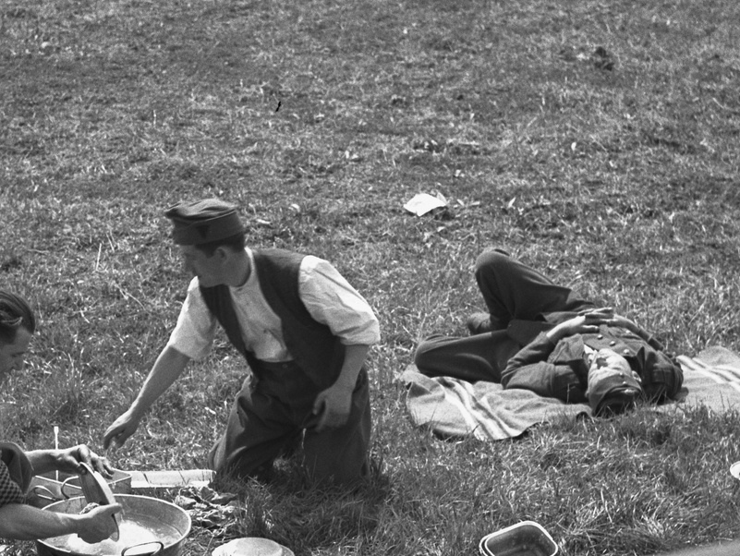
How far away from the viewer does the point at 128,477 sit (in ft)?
17.8

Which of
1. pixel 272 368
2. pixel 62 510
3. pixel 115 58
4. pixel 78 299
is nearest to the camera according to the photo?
pixel 62 510

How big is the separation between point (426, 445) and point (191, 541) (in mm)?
1426

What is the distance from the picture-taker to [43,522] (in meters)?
4.39

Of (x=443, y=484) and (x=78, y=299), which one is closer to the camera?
(x=443, y=484)

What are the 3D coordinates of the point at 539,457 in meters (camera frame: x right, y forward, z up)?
(0.69, 6.01, -0.74)

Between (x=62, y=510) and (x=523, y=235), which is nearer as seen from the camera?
(x=62, y=510)

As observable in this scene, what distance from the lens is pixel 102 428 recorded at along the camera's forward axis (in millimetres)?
6296

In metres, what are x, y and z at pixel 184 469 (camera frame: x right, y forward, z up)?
(-0.77, 5.99, -0.80)

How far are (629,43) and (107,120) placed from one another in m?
5.59

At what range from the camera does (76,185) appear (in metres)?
10.4

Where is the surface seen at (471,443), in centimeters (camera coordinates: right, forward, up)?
(43, 627, -71)

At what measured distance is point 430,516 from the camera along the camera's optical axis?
5.28 metres

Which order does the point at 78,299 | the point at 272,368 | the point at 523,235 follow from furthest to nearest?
the point at 523,235, the point at 78,299, the point at 272,368

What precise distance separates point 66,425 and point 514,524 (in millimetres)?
2180

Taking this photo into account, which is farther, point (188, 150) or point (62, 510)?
point (188, 150)

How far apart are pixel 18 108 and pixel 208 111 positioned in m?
1.58

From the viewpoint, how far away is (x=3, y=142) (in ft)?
36.8

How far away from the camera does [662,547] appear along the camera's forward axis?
16.7 ft

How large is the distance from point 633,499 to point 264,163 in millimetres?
6089

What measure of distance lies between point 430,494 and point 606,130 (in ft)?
23.7

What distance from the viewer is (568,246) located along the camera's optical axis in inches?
381

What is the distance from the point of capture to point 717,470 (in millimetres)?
5844
